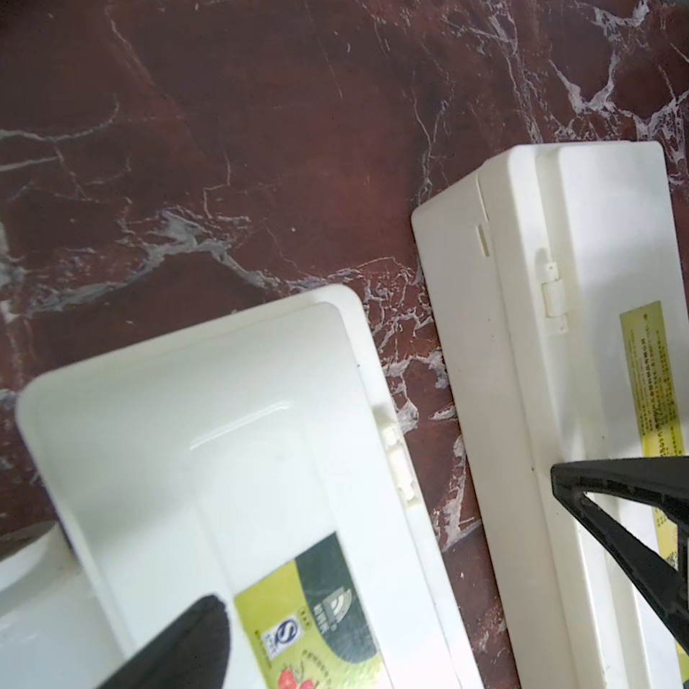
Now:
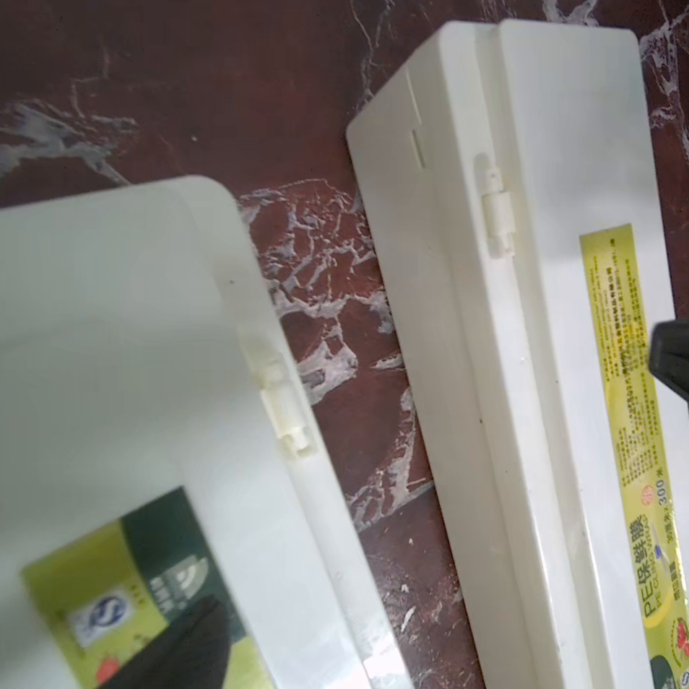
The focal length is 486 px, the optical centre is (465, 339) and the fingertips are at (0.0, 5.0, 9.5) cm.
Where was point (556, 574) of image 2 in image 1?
[601, 608]
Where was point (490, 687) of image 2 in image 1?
out of view
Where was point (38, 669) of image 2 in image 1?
[244, 677]
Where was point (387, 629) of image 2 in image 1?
[469, 651]
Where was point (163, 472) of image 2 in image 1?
[323, 522]
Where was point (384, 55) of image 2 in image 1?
[440, 148]
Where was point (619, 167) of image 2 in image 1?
[651, 255]
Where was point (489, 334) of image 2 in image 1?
[545, 398]
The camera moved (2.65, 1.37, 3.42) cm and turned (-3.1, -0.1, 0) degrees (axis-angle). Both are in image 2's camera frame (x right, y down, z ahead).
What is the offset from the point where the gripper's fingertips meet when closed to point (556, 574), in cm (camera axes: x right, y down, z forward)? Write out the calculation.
In image 1: (601, 608)
Lens distortion: small
Without the rotation = (601, 608) rotated by (3.1, 0.1, 0) degrees = (598, 575)
Shift in x = 598 - 556 = 42 px
Pixels from centre = 598 - 465 = 133 px
Depth = (focal length * move right - pixels from centre * move ahead) / shift = (486 * 2.65 - 133 * 3.42) / 42 = (1287.9 - 454.86) / 42 = 833.04 / 42 = 19.8 cm
Right of the camera ≈ 3.7 cm
Down from the camera ≈ 9.0 cm
Offset = (right, down, depth) - fingertips = (3.7, 9.0, 19.8) - (0.0, 5.0, 9.5) = (3.7, 4.0, 10.3) cm
Between the fingers? no
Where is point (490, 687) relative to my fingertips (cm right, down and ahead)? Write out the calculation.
In image 1: out of view, so can't triangulate
Depth by eye ≈ 26.2 cm
Right of the camera ≈ 1.3 cm
Down from the camera ≈ 17.6 cm
Offset = (right, down, depth) - fingertips = (1.3, 17.6, 26.2) - (0.0, 5.0, 9.5) = (1.3, 12.6, 16.7) cm
Between the fingers? no
